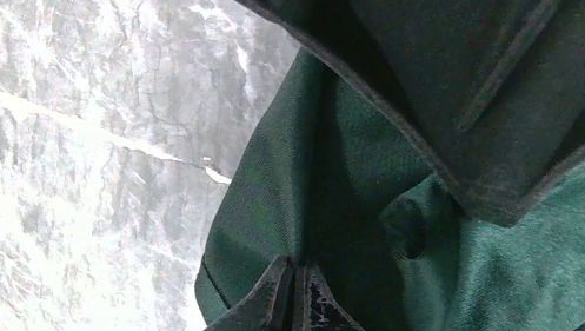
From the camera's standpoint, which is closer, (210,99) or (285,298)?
(285,298)

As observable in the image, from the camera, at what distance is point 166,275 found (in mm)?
195

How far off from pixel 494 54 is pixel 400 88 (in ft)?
0.065

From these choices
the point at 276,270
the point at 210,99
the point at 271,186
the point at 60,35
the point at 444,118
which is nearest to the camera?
the point at 444,118

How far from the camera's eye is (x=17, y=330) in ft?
0.775

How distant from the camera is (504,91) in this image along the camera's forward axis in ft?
0.308

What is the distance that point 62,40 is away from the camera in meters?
0.212

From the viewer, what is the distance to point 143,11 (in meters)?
0.193

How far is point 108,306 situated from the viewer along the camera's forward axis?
209 mm

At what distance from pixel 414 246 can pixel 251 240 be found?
0.169 feet

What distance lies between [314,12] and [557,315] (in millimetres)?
103

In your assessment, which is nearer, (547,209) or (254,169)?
(547,209)

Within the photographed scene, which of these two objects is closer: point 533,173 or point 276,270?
point 533,173

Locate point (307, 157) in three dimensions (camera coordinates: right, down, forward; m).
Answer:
(0.005, -0.002, 0.154)

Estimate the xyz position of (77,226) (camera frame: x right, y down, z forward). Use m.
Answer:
(-0.090, 0.026, 0.215)

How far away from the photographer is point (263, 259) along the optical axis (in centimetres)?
15.9

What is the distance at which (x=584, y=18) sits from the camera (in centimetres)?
7.7

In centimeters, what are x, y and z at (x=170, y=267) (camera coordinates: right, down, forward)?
(-4.6, 3.9, 19.4)

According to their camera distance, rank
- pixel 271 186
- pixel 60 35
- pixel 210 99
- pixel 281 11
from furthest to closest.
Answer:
1. pixel 60 35
2. pixel 210 99
3. pixel 271 186
4. pixel 281 11

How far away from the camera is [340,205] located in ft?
0.498

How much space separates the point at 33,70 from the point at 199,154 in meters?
0.090

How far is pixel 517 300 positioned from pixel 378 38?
8.5cm
